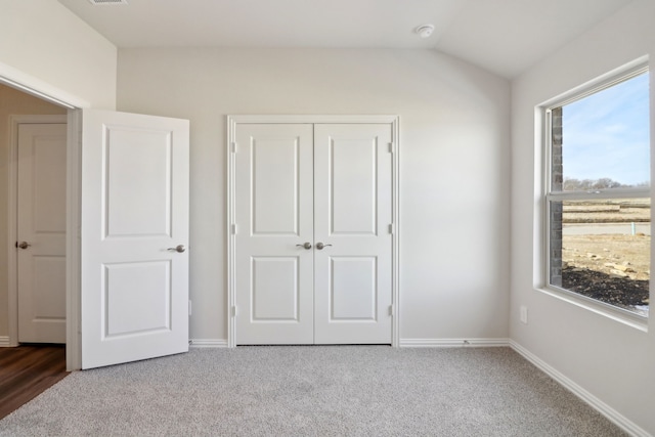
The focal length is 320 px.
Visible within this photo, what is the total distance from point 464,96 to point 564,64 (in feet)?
2.45

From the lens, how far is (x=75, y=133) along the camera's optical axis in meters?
2.44

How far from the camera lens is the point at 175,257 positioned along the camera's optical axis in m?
2.67

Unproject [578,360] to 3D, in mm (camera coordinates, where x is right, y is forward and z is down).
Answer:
(1651, 2115, 935)

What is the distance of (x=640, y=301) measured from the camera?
1.84 metres

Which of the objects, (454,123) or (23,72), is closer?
(23,72)

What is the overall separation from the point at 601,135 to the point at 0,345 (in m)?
5.07

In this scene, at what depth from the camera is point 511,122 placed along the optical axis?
2.85 m

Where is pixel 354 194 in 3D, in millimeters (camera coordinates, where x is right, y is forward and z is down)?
(239, 2840, -208)

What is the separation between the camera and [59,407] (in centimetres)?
197

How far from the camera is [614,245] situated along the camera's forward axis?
2.00 meters

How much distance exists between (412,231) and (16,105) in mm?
3711

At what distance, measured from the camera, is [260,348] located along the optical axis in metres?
2.80

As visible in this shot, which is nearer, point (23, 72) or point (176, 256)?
point (23, 72)

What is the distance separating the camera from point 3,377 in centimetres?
236

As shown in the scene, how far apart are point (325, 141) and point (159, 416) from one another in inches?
89.7

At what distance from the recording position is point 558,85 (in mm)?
2316

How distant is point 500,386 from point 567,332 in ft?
1.95

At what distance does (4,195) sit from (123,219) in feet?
4.48

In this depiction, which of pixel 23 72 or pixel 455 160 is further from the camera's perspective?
pixel 455 160

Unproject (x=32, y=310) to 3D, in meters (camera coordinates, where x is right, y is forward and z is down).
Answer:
(-2.68, 2.92, 0.84)
